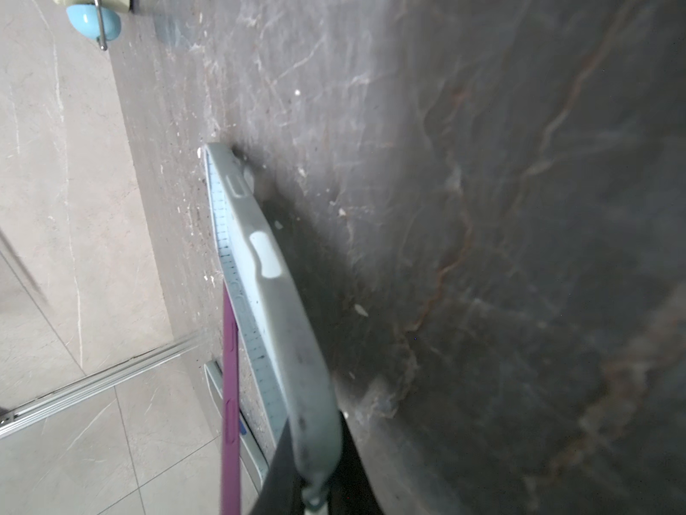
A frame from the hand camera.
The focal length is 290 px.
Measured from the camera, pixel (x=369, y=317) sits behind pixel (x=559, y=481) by 0.03 m.
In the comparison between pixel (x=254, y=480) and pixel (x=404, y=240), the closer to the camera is pixel (x=404, y=240).
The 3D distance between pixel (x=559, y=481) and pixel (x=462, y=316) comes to 0.04 m.
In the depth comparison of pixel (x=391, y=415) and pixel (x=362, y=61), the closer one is pixel (x=362, y=61).
